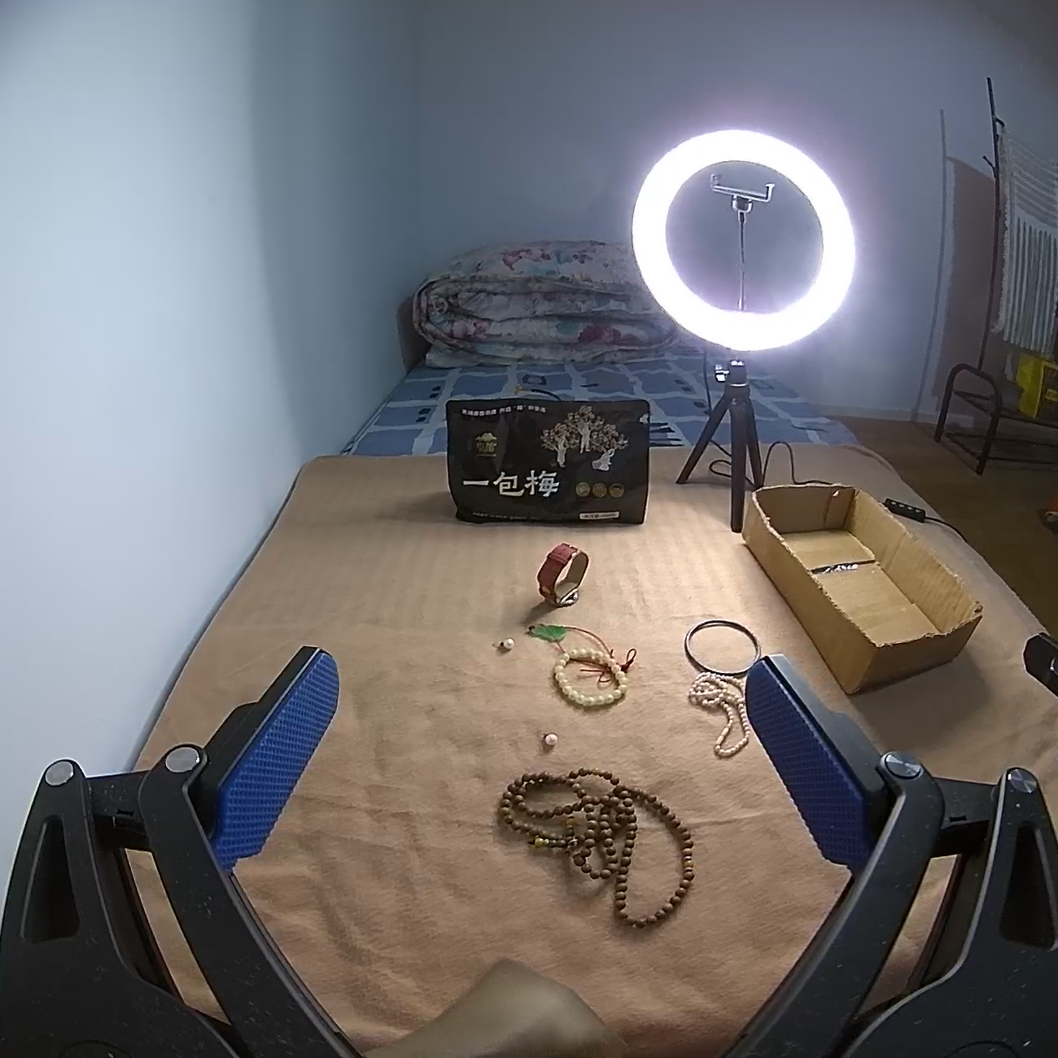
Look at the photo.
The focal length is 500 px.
Sweeping the gripper from the image's left edge toward its right edge, which object does it meet first, the tripod near 736,402 or the red strap watch near 559,589?
=> the red strap watch
If the image were displayed upside down on a monitor, which of the red strap watch near 559,589 or the tripod near 736,402 would a viewer see further up the screen?
=> the red strap watch
Dragging the mouse pointer from the red strap watch near 559,589 to the tripod near 736,402 in this image, which way would it move, right or left?
=> right
